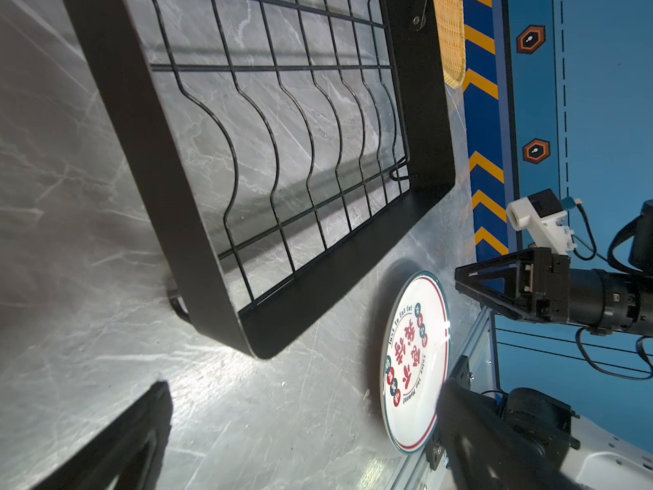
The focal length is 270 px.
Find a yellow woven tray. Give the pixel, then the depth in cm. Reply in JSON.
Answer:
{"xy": [450, 43], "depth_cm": 47.7}

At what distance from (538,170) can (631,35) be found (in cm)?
22.0

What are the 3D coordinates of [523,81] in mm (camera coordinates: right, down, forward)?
(392, -306, 574)

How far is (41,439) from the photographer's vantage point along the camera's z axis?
109 millimetres

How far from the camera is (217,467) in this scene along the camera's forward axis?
17.0 centimetres

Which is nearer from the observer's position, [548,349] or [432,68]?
[432,68]

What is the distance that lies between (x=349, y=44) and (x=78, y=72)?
9.18 inches

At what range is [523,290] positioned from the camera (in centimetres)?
30.5

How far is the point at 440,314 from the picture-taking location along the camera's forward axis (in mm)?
446

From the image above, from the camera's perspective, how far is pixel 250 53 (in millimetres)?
182

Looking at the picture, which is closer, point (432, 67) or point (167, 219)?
point (167, 219)

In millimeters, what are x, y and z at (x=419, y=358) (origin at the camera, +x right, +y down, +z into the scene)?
(129, 149, 398)

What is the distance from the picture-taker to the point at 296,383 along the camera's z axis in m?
0.22

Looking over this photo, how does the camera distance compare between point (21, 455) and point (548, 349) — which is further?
point (548, 349)

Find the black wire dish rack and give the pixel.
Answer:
[196, 237]

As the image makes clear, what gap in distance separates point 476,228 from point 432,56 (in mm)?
500

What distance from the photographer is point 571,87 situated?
0.54 metres

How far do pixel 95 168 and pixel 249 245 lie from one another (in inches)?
3.59

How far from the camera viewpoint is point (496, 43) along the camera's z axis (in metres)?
0.58
